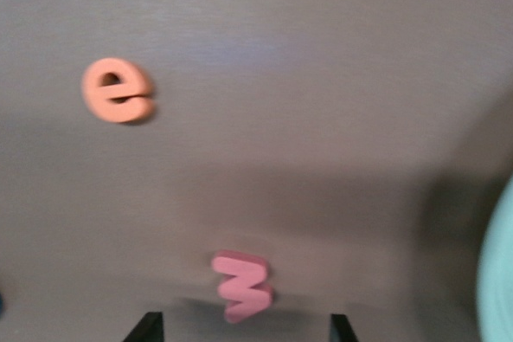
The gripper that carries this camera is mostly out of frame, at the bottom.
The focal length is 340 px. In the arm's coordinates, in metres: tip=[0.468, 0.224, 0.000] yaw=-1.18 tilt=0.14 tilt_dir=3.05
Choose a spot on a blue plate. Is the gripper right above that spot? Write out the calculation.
Blue plate: at (512, 268)
Spot straight below the gripper: (250, 318)
Error right in the picture ~ 0.118 m
Error up in the picture ~ 0.034 m
Picture right, in the arm's axes = (cos(yaw), sin(yaw)) = (cos(-1.18), sin(-1.18)) = (0.381, -0.925)
Picture up, in the arm's axes = (-sin(yaw), cos(yaw)) = (0.925, 0.381)
Move = error right * picture right + error up * picture up = 0.118 * (0.381, -0.925) + 0.034 * (0.925, 0.381) = (0.076, -0.096) m
New position = tip + move = (0.468, 0.224) + (0.076, -0.096) = (0.544, 0.128) m
Length of the move = sqrt(0.076**2 + (-0.096)**2) = 0.122 m
Lined up (within 0.02 m)? 0.122 >= 0.02, so no
